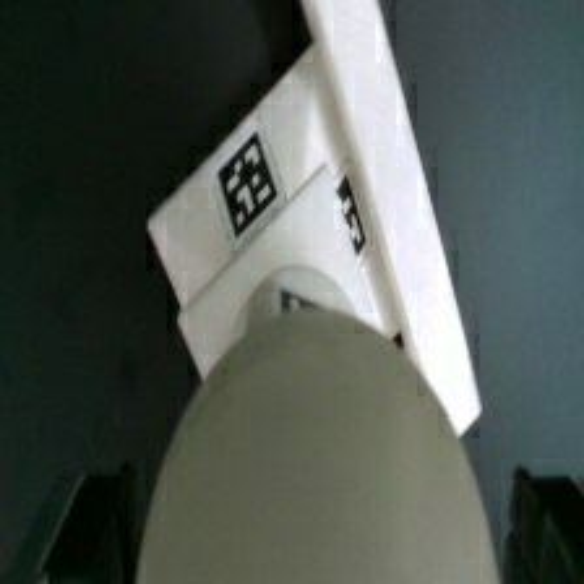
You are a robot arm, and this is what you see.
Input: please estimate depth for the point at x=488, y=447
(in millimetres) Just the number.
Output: 228
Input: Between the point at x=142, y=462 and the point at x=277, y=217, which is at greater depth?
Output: point at x=142, y=462
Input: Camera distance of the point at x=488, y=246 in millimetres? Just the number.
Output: 208
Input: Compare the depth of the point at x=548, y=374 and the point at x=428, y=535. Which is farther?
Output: point at x=548, y=374
